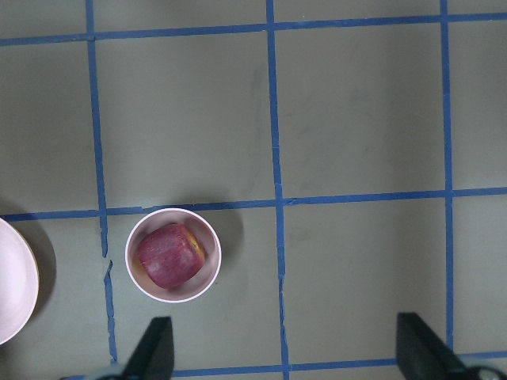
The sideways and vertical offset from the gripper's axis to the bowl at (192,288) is 95 mm left and 101 mm down.
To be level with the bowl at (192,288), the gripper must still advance 307 mm.
